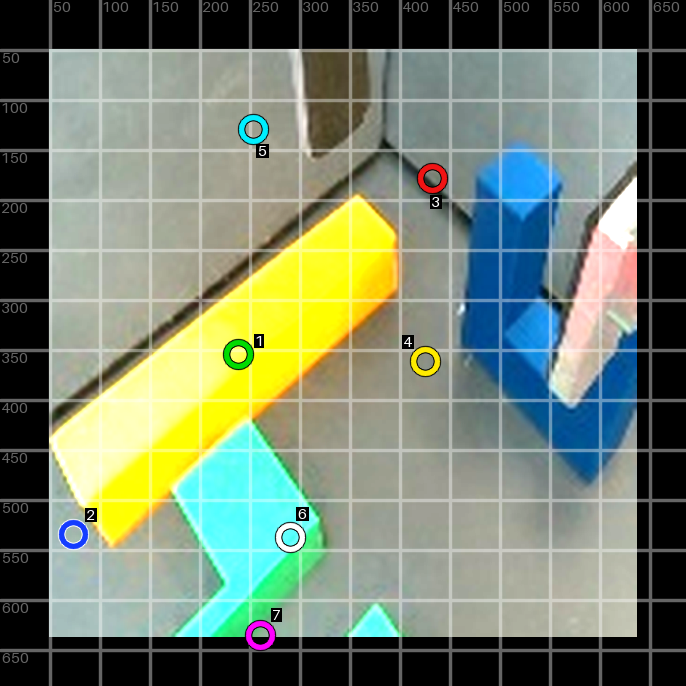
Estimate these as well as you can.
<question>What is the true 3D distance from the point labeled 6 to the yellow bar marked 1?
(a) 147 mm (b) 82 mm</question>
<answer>(b)</answer>
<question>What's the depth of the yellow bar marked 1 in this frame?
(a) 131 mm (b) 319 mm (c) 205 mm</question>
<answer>(b)</answer>
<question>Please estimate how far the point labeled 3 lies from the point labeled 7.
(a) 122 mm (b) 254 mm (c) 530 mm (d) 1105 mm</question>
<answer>(b)</answer>
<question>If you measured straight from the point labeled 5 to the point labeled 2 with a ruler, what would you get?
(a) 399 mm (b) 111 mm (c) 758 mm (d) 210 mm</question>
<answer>(d)</answer>
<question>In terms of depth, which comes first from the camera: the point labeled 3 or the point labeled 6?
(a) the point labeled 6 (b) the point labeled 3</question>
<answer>(a)</answer>
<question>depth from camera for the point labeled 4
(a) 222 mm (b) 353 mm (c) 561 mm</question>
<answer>(b)</answer>
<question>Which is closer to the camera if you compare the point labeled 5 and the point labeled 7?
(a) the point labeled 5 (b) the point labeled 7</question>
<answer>(b)</answer>
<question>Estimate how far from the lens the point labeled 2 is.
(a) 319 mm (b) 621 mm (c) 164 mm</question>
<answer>(a)</answer>
